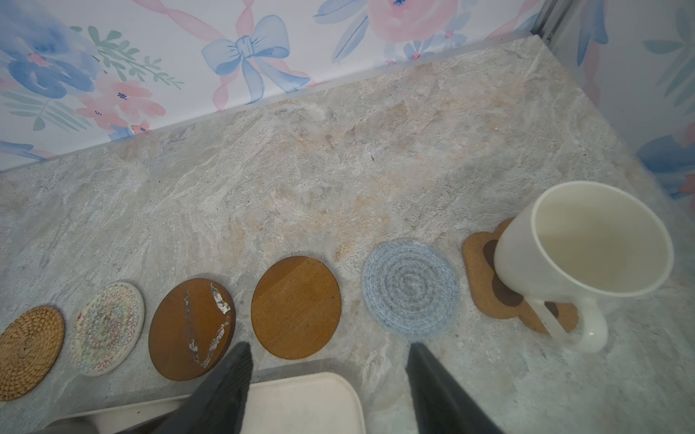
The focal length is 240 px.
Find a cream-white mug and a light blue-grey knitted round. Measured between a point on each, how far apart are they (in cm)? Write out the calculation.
Cream-white mug: pixel (586, 244), depth ≈ 21.8 cm
Light blue-grey knitted round: pixel (410, 288), depth ≈ 27.7 cm
Difference across the image ≈ 14.9 cm
Depth difference = 27.7 − 21.8 = 5.9 cm
Distance = √(difference across the image² + depth difference²) = √(14.9² + 5.9²) = 16.0 cm
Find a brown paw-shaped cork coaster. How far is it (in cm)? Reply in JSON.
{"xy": [480, 270], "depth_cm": 27.2}
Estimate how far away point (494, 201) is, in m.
0.306
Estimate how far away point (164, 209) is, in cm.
38.9
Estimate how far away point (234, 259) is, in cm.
33.6
